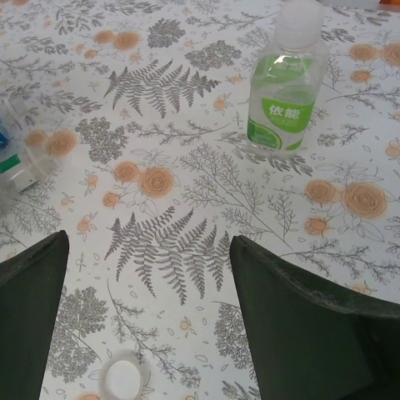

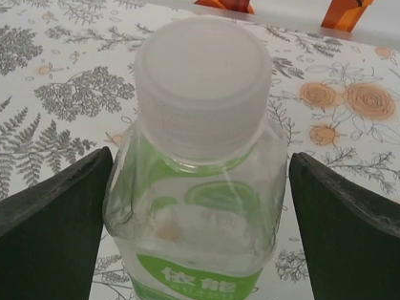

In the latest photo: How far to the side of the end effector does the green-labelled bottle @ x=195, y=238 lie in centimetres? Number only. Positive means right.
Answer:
-0.1
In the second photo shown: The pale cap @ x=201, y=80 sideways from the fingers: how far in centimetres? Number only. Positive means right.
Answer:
+0.1
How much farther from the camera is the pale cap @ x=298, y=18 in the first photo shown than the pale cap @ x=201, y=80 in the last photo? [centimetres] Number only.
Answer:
14.7
